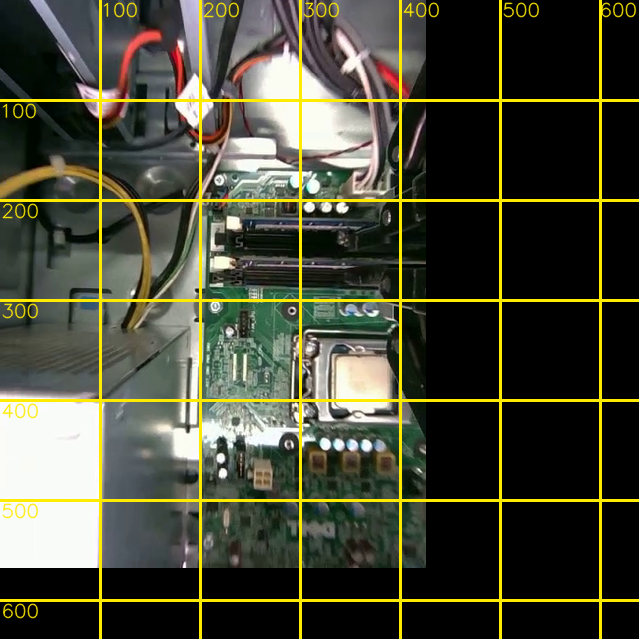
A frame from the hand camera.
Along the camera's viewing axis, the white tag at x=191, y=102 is 13.9 cm out.
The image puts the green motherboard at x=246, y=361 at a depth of 20.8 cm.
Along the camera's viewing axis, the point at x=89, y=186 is 22.8 cm out.
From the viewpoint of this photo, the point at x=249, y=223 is 19.2 cm away.
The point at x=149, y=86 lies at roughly 22.1 cm from the camera.
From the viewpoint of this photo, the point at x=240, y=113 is 22.6 cm away.
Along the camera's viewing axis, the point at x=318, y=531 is 20.3 cm out.
